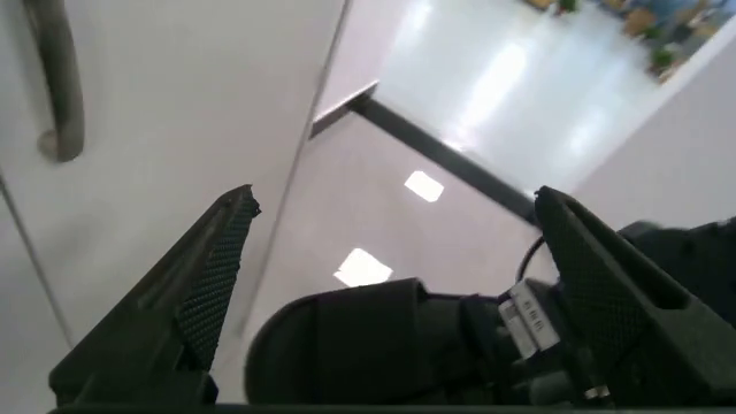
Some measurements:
**Question:** Pixel column 397, row 297 closer than 0.21 m to the lens?
**Answer:** no

**Question:** Can you estimate how far pixel column 319, row 71 is from pixel column 397, row 297? I need it in m.
**Answer:** 0.217

**Question:** I want to know how far pixel column 319, row 71 is from the camera. I need it in m.
**Answer:** 0.348

